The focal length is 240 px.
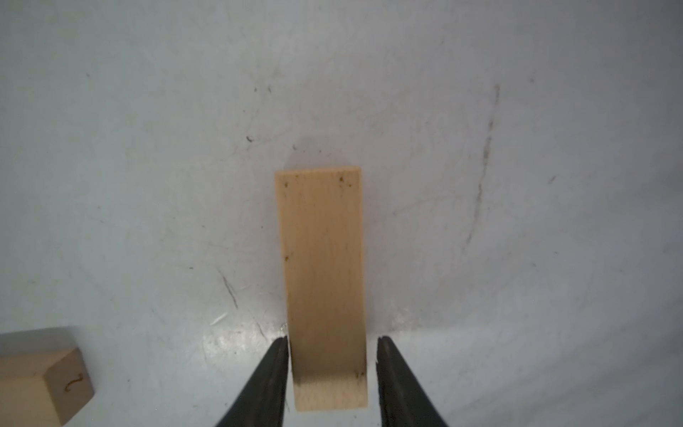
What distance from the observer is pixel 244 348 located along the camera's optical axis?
105mm

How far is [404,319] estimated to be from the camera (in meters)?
0.104

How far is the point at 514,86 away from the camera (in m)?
0.088

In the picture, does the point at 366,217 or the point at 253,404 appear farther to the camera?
the point at 366,217

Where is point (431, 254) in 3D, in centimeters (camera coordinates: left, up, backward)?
(-4.1, -1.6, -9.9)

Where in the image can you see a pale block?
(325, 277)

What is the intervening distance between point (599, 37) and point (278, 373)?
0.507 feet

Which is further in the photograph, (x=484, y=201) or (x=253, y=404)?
(x=484, y=201)

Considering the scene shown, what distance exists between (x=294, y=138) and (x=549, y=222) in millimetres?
107

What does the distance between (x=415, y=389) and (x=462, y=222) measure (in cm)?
6.0

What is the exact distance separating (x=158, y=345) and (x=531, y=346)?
165 millimetres

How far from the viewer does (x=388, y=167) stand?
3.64 inches

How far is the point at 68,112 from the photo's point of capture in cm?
8.7

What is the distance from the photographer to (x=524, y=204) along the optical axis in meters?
0.095

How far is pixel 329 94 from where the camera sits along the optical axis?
8.7 cm

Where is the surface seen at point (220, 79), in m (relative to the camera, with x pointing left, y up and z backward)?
(0.040, 0.044, -0.085)

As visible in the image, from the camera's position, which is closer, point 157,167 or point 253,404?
point 253,404

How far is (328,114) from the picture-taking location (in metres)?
0.089
